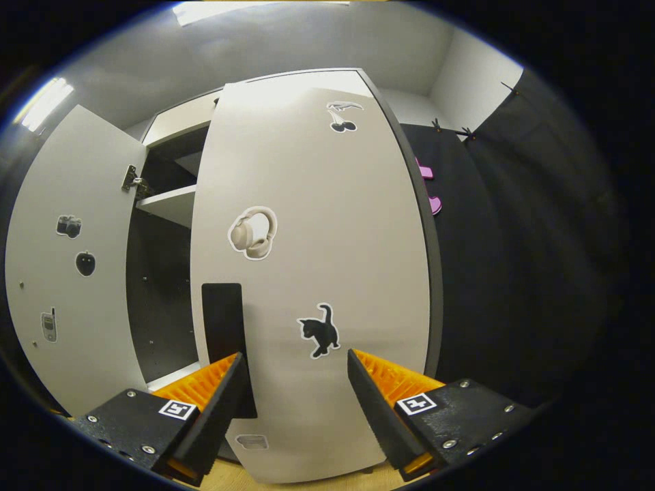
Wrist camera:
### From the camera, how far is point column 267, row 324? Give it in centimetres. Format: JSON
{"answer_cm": 21.0}

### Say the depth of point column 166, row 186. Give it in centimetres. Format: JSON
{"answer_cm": 40.2}

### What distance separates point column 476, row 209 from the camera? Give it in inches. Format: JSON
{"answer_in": 28.0}

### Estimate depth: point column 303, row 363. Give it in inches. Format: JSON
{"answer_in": 8.0}

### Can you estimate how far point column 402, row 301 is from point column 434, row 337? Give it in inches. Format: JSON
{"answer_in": 2.8}

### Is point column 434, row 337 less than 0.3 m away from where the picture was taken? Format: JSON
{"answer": true}

